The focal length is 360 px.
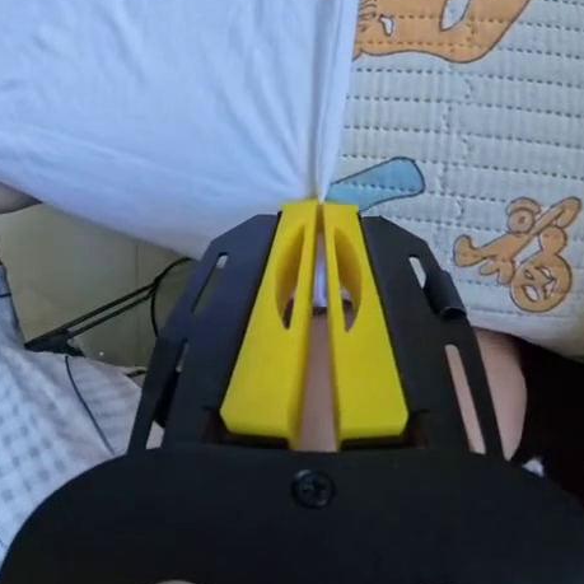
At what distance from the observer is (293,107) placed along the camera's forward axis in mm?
166

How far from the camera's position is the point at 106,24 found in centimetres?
19.4

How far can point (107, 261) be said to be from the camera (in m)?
1.07

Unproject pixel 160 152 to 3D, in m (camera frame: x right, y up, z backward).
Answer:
(-0.086, 0.087, -0.210)

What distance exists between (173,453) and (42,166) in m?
0.34

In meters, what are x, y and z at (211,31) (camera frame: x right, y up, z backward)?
(-0.050, 0.149, -0.169)

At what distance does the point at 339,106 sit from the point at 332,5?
0.181 feet

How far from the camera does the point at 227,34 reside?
0.545 ft

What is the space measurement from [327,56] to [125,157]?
0.16 metres

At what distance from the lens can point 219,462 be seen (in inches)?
2.17

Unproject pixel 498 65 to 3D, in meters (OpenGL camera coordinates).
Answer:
(0.095, 0.099, -0.123)

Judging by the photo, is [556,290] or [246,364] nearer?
[246,364]

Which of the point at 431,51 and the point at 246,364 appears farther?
the point at 431,51

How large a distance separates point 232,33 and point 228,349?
0.18 meters

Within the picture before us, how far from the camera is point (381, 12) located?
13.4 cm

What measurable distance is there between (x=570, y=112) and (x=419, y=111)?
2.92 inches

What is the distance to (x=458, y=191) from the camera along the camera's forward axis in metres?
0.15

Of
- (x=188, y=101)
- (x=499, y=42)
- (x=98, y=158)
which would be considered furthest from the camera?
(x=98, y=158)

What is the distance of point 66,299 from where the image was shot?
4.099 feet

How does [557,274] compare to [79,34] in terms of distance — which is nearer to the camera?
[557,274]

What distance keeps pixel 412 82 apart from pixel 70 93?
0.857 feet

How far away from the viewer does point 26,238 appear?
4.231 ft

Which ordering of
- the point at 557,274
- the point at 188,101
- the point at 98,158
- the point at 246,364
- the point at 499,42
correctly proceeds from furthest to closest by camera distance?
the point at 98,158
the point at 188,101
the point at 557,274
the point at 499,42
the point at 246,364
